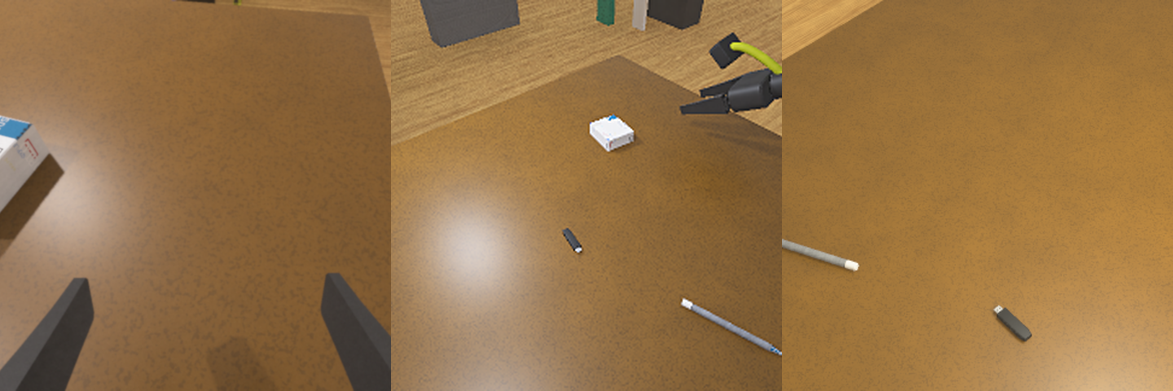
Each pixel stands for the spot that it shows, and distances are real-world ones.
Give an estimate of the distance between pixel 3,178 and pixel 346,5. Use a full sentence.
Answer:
The distance from pixel 3,178 to pixel 346,5 is 109.4in.
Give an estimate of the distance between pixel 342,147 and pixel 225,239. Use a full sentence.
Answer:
The distance from pixel 342,147 to pixel 225,239 is 4.1in.
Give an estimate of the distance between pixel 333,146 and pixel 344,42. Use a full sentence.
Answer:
The distance from pixel 333,146 to pixel 344,42 is 5.4in.
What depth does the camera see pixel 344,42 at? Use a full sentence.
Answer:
Pixel 344,42 sits 11.1in from the camera.
